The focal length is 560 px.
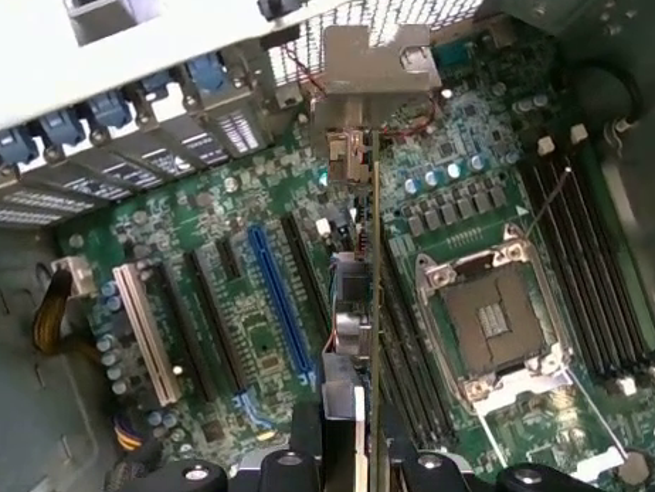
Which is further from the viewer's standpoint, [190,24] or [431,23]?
[431,23]

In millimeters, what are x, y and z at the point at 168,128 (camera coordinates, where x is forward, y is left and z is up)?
(235, 68, 50)

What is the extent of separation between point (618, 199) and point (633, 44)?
3.75 inches

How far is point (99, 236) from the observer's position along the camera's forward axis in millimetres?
335

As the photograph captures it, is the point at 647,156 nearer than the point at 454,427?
Yes

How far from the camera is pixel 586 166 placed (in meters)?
0.338

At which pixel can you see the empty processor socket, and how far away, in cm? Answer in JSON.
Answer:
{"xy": [495, 314], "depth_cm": 33.6}

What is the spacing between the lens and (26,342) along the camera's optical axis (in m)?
0.275

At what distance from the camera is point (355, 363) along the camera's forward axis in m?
0.155

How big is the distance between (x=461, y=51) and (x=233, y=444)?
0.270 meters

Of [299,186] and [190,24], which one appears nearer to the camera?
[190,24]

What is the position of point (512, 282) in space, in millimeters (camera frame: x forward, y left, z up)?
(336, -110, -22)

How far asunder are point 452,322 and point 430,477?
0.783 ft

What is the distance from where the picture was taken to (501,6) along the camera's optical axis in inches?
11.30

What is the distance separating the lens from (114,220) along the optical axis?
0.335 metres

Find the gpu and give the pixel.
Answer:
(352, 319)

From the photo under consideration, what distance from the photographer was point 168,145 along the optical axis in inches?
10.11

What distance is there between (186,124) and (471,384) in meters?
0.218

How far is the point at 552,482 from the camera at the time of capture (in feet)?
0.327
